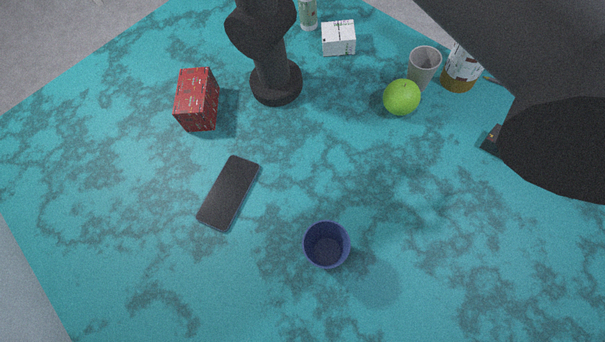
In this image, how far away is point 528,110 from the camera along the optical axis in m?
0.17

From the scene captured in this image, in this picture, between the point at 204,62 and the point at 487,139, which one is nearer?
the point at 487,139

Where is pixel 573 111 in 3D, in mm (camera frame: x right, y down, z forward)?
(137, -30, 158)

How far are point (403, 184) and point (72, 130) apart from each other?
0.79 m

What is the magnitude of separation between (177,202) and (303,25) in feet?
1.78

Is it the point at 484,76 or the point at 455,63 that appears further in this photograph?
the point at 484,76

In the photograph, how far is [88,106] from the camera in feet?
2.59

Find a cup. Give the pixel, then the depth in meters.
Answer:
(423, 60), 0.684 meters

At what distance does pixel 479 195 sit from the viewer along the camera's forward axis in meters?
0.61

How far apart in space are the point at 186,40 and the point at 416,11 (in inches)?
51.29

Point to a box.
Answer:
(196, 100)

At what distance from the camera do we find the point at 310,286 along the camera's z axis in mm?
567

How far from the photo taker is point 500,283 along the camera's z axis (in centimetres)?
54.1

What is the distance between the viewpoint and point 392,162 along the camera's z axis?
25.61 inches

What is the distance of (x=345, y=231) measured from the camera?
51.9cm

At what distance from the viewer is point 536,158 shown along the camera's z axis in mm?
197

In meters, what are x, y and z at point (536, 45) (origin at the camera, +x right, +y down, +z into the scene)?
(0.133, -0.072, 0.178)

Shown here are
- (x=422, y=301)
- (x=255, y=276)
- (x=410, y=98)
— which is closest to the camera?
(x=422, y=301)

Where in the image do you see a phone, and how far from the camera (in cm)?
(227, 193), 64.8 cm

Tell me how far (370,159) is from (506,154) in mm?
449
